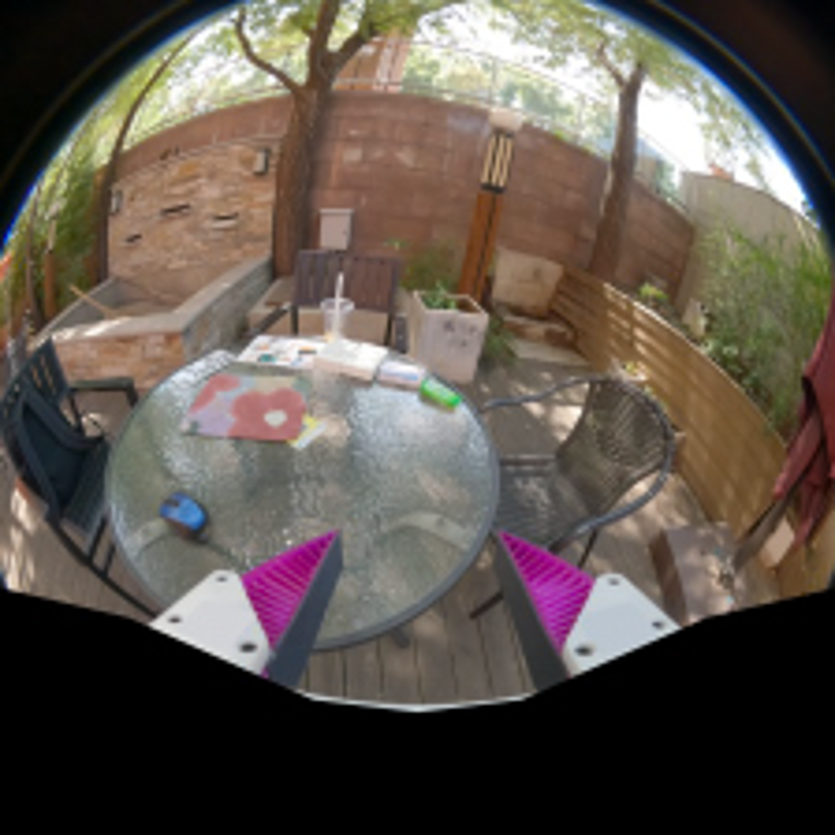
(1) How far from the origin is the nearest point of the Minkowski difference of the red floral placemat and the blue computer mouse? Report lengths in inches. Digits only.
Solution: 7
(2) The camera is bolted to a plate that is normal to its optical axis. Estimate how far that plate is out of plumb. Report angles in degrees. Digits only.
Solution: 38
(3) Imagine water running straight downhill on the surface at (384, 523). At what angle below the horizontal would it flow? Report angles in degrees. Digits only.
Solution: 0
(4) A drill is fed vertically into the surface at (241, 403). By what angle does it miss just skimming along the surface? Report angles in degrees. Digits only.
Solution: 89
